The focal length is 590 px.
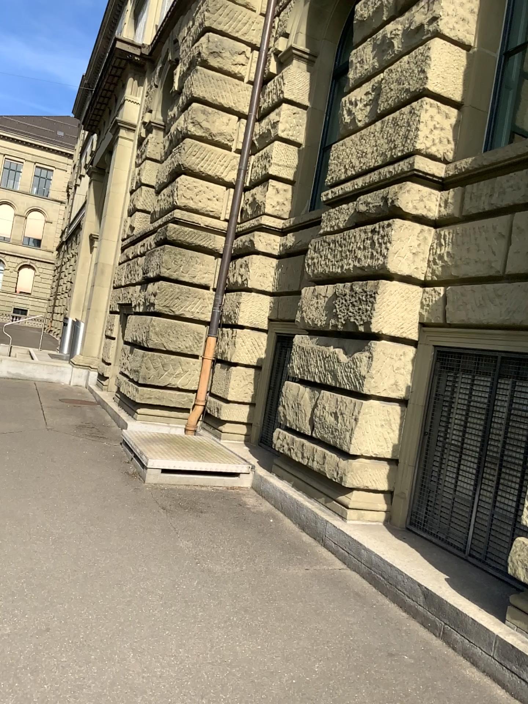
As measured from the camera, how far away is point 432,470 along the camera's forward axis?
488 centimetres

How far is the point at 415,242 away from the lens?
495cm

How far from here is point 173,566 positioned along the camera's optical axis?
3.77 metres

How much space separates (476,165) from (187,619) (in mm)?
3767

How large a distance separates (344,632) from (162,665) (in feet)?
3.70

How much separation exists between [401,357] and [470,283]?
2.82 ft

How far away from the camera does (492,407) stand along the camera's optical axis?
4.31m

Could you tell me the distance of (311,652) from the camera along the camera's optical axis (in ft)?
10.1

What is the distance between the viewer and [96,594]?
329 cm

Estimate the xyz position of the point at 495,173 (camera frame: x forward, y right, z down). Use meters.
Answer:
(4.40, 1.74, -1.28)

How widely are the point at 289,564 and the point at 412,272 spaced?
253 centimetres

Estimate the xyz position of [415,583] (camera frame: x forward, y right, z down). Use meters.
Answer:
(3.73, 0.97, 1.52)

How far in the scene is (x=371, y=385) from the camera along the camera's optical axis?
16.1 ft

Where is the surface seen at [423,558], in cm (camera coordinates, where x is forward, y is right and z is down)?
(427, 117, 156)

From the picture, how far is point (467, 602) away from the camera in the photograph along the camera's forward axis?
11.7 feet

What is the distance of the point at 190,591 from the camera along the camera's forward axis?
11.5 feet

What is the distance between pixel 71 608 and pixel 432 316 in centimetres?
332
